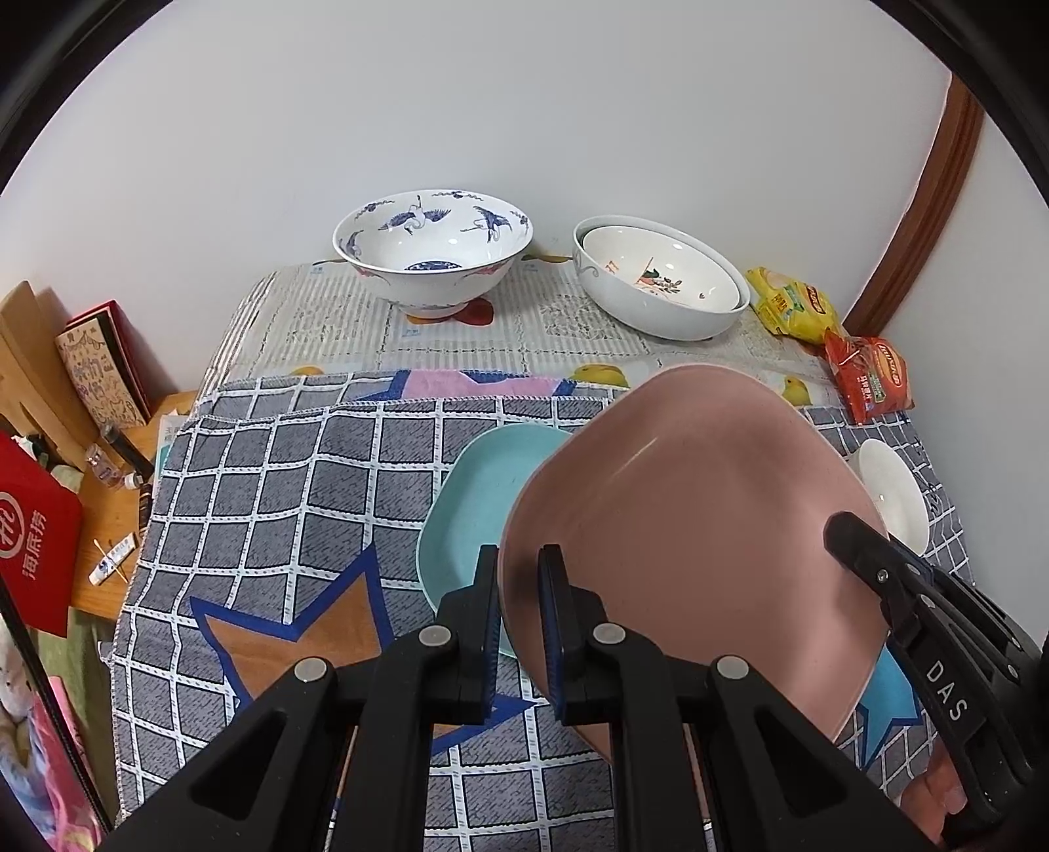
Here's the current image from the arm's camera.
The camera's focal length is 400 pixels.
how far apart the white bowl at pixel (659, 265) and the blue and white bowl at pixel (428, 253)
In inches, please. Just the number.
10.7
